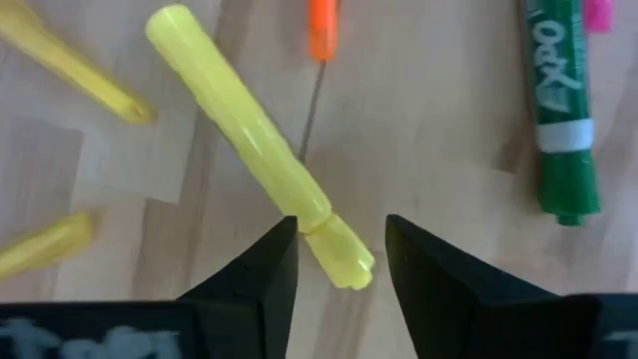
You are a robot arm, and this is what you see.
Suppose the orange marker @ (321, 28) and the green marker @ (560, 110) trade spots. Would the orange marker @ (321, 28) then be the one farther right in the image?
Yes
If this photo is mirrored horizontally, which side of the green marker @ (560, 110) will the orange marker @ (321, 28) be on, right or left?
Right
